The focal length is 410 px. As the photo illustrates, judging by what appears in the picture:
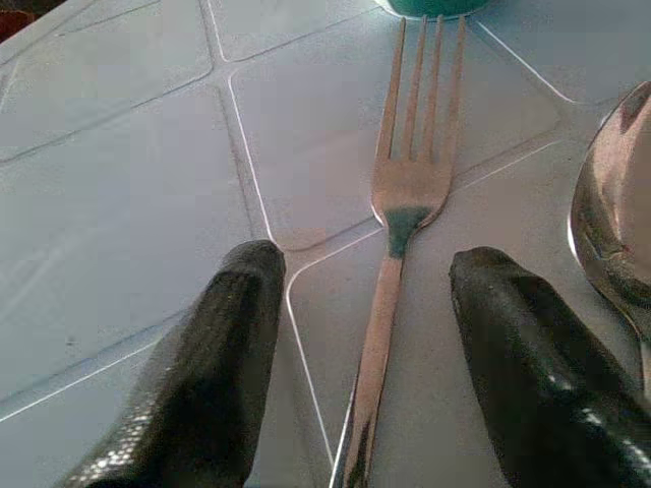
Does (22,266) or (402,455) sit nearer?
(402,455)

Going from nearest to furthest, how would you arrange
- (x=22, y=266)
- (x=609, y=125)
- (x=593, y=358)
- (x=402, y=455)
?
1. (x=593, y=358)
2. (x=402, y=455)
3. (x=609, y=125)
4. (x=22, y=266)

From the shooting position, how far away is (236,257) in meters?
0.09

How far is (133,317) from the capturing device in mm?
118

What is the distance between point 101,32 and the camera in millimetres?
212

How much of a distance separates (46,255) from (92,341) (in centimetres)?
4.0

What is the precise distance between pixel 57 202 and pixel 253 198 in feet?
0.25

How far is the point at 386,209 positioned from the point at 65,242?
0.349 feet

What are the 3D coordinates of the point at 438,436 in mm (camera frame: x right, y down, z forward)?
(24, 42, 87)

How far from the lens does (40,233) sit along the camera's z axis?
5.59 inches

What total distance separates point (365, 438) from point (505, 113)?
0.359ft

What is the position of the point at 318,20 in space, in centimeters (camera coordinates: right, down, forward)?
(-0.2, -9.8, 18.4)

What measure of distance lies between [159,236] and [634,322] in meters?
0.13

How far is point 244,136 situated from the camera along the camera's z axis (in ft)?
0.50

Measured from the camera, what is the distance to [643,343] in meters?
0.09

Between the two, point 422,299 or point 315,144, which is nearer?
point 422,299

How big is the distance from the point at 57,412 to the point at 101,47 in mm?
175

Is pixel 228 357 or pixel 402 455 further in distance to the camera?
pixel 402 455

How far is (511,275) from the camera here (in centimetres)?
8.0

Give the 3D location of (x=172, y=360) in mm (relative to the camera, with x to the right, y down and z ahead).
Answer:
(-22, 18, 60)

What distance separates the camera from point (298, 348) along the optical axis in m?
0.10

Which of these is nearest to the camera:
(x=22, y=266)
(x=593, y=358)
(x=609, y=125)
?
(x=593, y=358)

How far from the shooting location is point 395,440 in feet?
0.29
